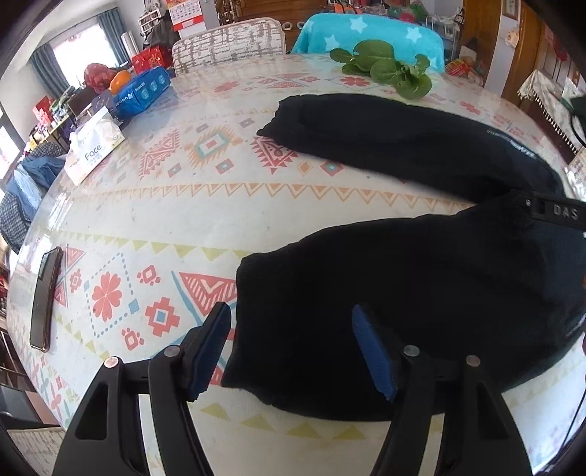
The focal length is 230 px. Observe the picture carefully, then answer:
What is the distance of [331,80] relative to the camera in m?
0.323

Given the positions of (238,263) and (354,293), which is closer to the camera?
(354,293)

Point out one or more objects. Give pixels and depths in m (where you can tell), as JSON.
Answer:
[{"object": "phone", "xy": [45, 297]}, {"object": "patterned tablecloth", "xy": [182, 204], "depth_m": 0.210}, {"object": "tissue box", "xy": [95, 145]}]

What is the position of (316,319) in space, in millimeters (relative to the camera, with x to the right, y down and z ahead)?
(15, 44, 128)

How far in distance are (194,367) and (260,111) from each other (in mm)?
318

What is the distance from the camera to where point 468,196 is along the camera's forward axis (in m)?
0.177

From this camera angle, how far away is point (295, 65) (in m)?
0.386

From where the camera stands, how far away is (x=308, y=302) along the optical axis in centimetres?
13.2

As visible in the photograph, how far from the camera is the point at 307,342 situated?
0.400 feet

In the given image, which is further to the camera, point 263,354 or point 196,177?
point 196,177

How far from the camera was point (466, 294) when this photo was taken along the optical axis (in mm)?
120

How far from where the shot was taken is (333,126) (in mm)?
227

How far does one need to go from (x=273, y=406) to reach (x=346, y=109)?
31.2cm

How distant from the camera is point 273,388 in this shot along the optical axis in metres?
0.113

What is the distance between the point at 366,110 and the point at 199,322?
294 mm

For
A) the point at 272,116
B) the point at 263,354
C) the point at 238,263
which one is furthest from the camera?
the point at 272,116

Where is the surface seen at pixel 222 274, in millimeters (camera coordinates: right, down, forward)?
(-54, 22, 170)

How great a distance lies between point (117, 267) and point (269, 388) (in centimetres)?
19.2
